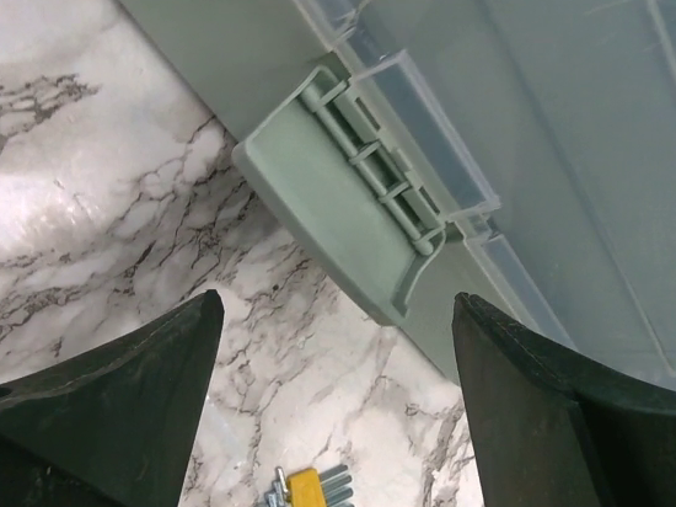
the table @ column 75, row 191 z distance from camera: 209 mm
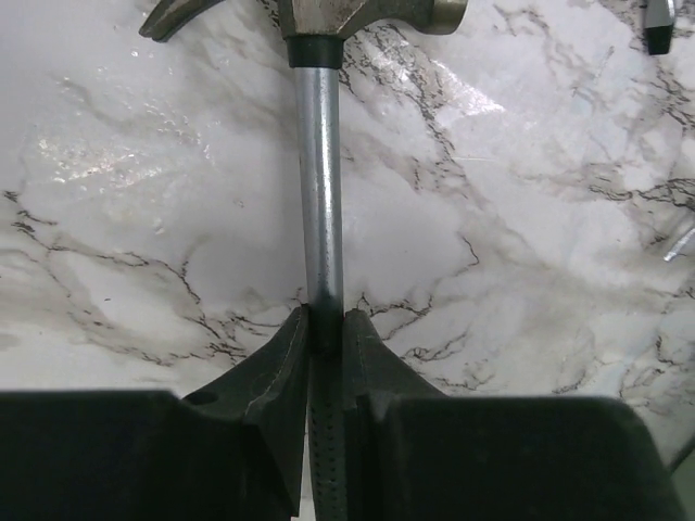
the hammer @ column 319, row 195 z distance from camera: 126 mm
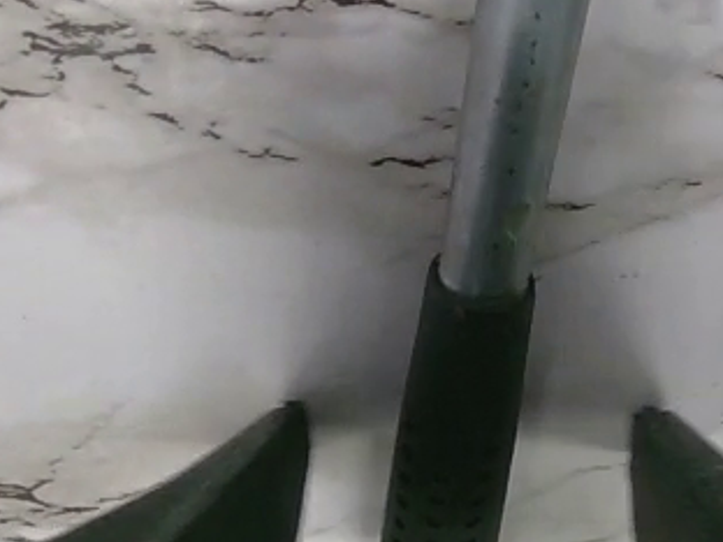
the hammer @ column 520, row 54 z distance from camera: 102 mm
